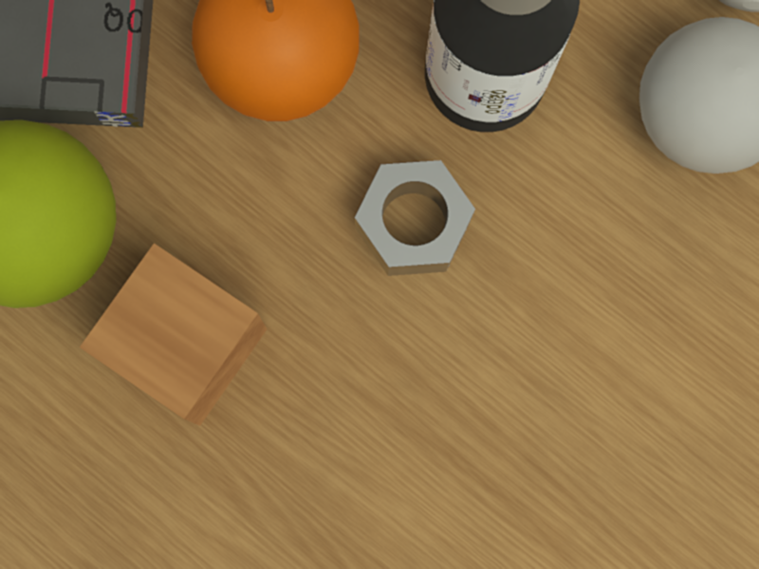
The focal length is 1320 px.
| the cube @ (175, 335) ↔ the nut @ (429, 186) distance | 110 mm. |
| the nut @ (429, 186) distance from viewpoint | 489 mm. |
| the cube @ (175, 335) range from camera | 452 mm. |
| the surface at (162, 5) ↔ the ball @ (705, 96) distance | 212 mm. |
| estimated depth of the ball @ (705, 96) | 458 mm. |
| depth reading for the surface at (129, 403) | 492 mm. |
